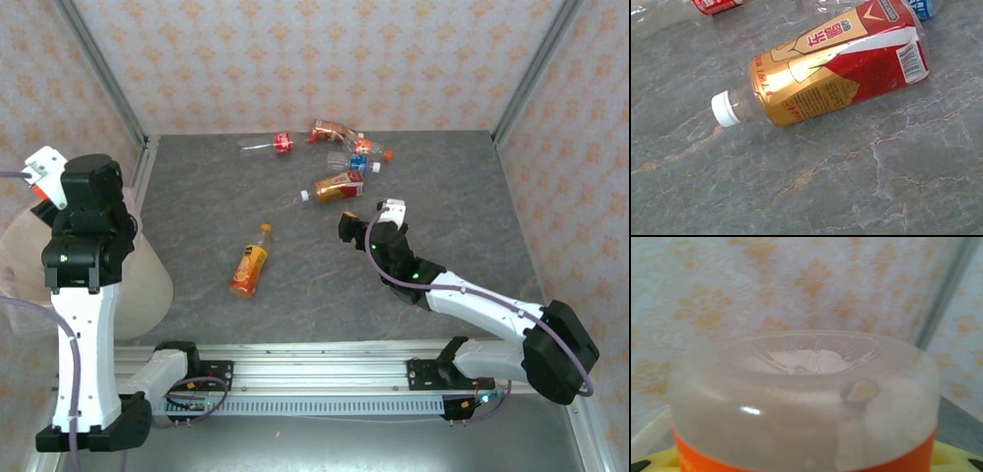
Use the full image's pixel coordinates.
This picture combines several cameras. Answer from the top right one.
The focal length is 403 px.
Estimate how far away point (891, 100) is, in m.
0.34
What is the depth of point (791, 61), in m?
0.32
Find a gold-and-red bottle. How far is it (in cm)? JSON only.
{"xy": [833, 69], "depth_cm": 30.9}
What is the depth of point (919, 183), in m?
0.28
